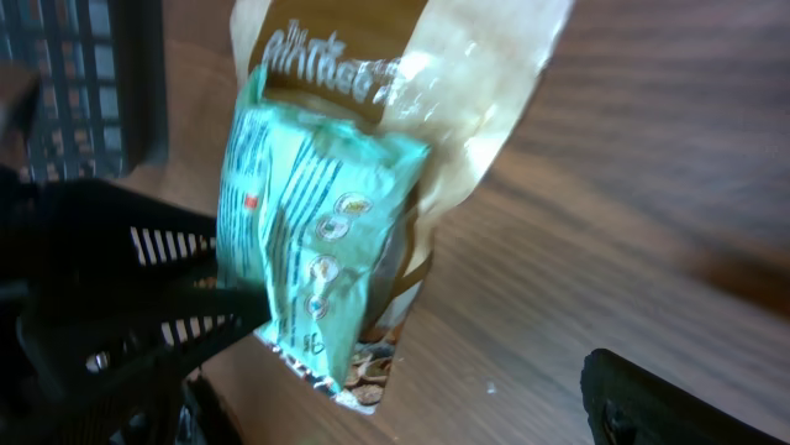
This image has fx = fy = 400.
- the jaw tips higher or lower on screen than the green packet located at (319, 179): Lower
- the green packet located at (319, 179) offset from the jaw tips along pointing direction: 5.4 centimeters
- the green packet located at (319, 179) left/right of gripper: Left
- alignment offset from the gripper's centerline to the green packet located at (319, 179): 2.4 centimeters to the left, then 2.8 centimeters up
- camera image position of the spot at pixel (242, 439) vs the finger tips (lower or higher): Lower
